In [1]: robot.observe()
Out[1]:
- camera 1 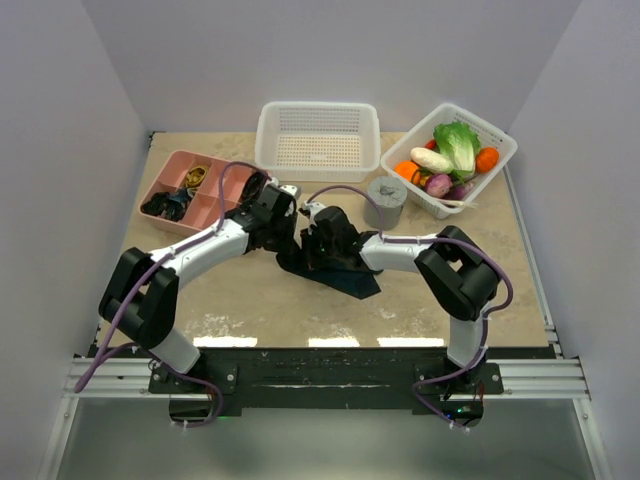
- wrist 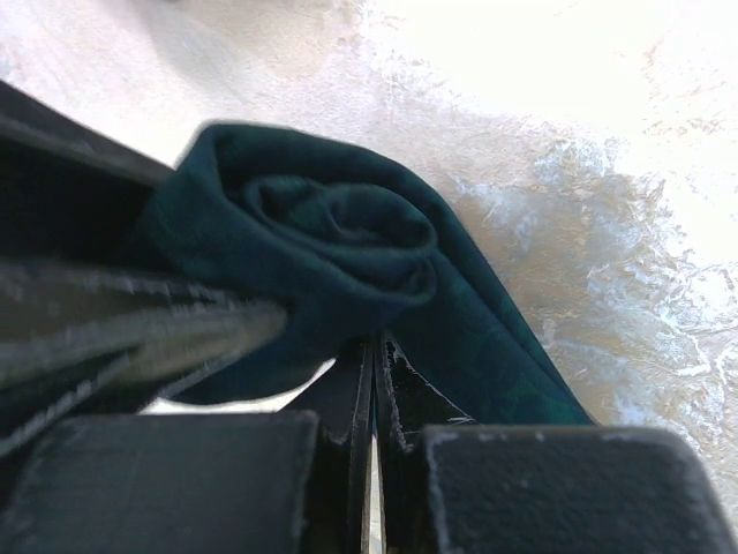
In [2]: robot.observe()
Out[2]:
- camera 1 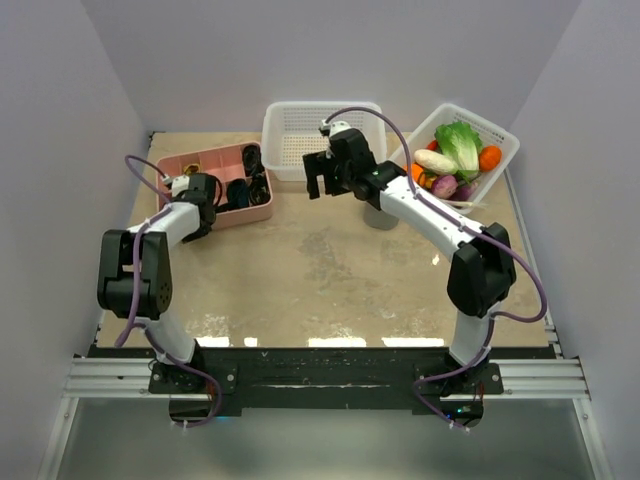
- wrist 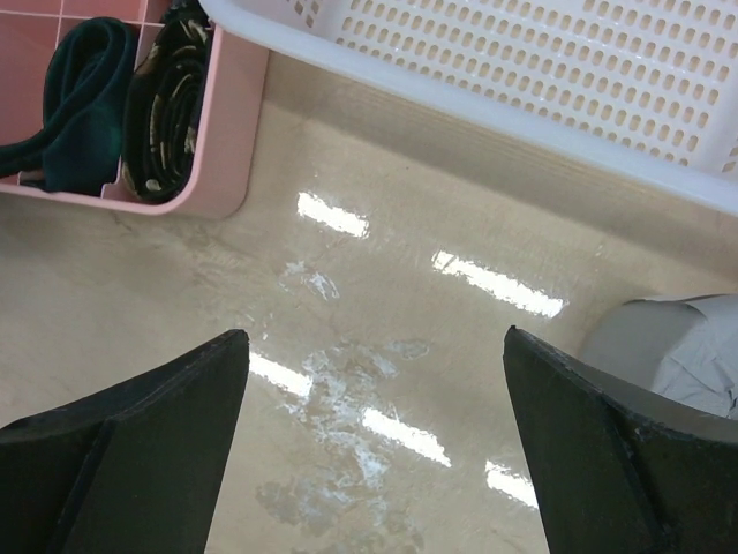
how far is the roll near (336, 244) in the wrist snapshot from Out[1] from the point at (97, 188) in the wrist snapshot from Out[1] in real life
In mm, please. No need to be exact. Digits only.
44
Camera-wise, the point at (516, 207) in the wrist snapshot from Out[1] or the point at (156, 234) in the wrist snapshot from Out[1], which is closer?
point at (156, 234) in the wrist snapshot from Out[1]
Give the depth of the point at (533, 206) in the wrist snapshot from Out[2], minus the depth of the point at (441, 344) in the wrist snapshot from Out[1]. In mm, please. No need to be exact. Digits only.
165
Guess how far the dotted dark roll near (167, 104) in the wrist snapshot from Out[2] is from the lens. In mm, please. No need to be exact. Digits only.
279
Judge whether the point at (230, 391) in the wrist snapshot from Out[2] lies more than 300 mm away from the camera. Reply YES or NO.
NO
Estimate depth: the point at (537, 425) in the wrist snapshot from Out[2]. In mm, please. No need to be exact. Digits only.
118
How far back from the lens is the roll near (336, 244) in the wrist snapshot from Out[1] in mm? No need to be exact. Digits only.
97
